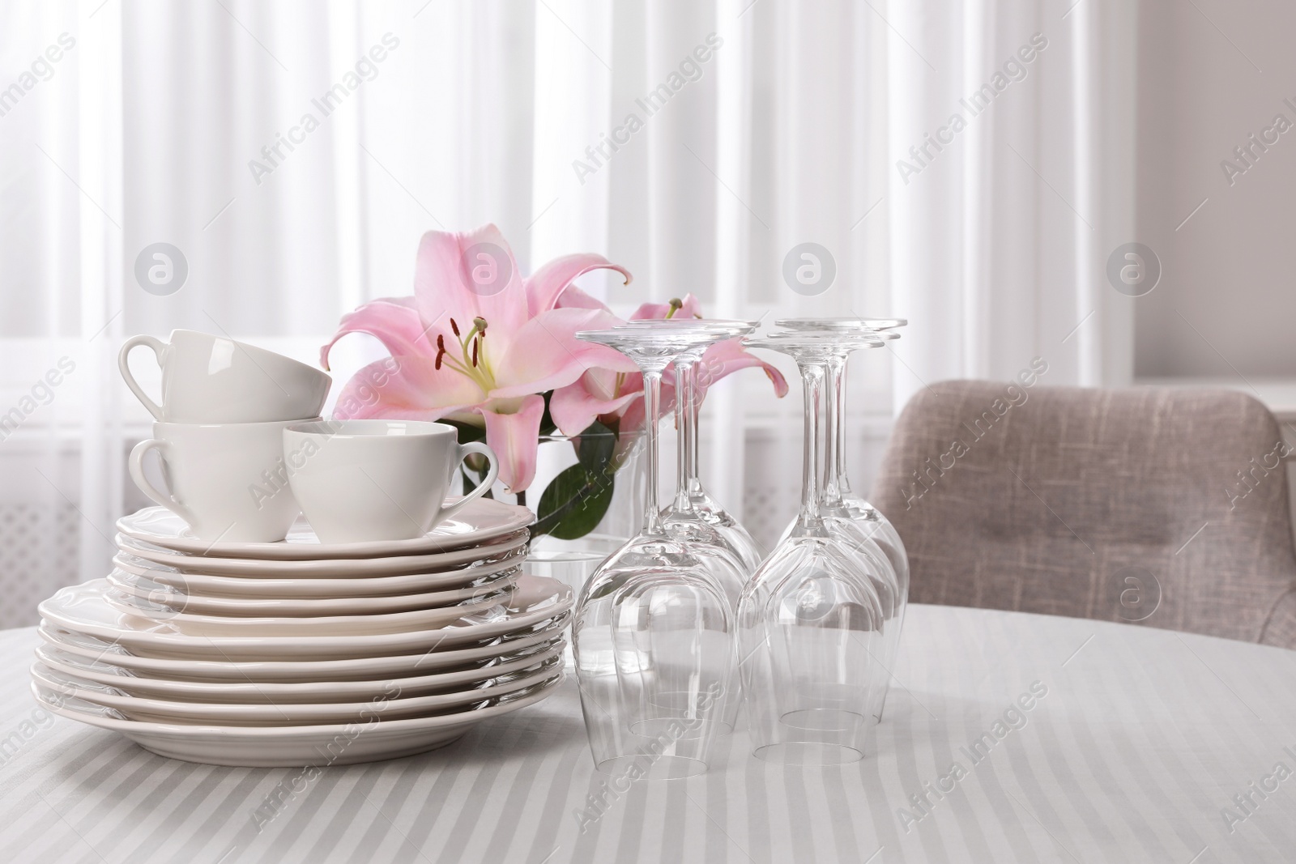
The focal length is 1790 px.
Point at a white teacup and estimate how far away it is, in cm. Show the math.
Pixel: (377, 477)
Endpoints: (289, 474), (494, 477)
Span in pixels = sqrt((494 - 289)^2 + (477 - 474)^2) = 205 px
True span: about 10.2 cm
Depth = focal length * true span / span in pixels = 1790 * 10.2 / 205 = 89.1 cm
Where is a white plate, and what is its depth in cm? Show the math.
Pixel: (196, 647)
Endpoints: (52, 623), (569, 608)
Span in pixels = sqrt((569 - 52)^2 + (623 - 608)^2) = 517 px
True span: about 25.3 cm
Depth = focal length * true span / span in pixels = 1790 * 25.3 / 517 = 87.6 cm
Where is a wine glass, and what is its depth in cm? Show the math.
Pixel: (654, 619)
Endpoints: (650, 332), (658, 775)
Span in pixels = sqrt((658 - 650)^2 + (775 - 332)^2) = 443 px
True span: about 20.9 cm
Depth = focal length * true span / span in pixels = 1790 * 20.9 / 443 = 84.4 cm
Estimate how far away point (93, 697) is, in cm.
87.7
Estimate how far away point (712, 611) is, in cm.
83.4
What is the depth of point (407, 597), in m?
0.88
